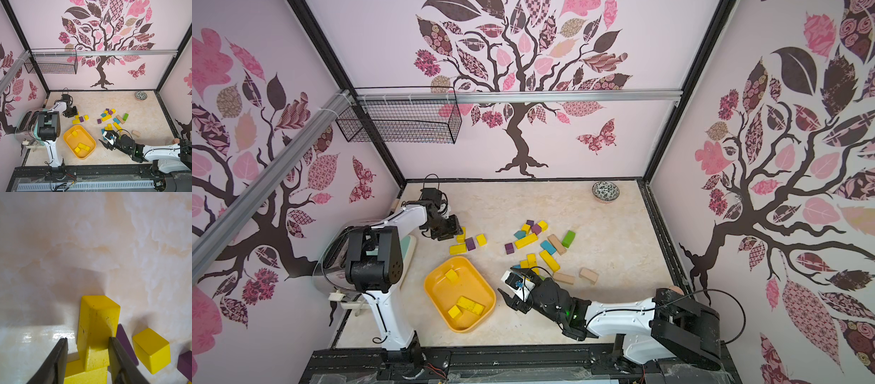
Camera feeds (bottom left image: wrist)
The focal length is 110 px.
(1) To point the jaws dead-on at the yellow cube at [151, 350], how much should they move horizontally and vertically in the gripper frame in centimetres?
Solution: right 7.4 and down 3.1
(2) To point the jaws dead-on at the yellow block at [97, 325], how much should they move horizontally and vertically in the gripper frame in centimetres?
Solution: right 0.9 and up 1.8
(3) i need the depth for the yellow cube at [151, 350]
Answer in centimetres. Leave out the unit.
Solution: 12.3
